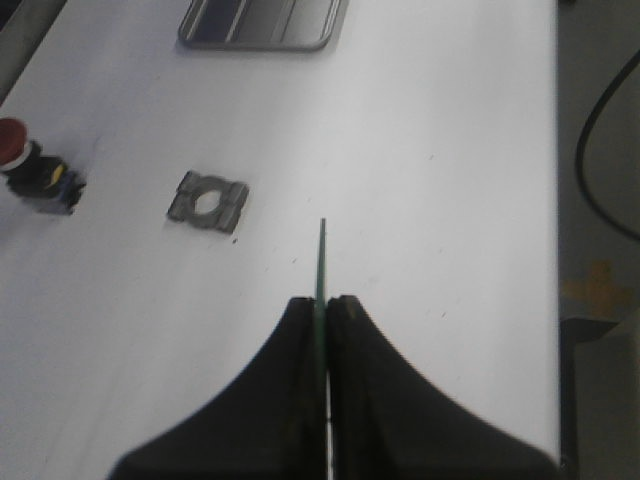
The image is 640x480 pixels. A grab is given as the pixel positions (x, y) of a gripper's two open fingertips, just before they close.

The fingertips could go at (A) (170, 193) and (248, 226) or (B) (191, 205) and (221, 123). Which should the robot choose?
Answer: A

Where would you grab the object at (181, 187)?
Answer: [[168, 196], [255, 215]]

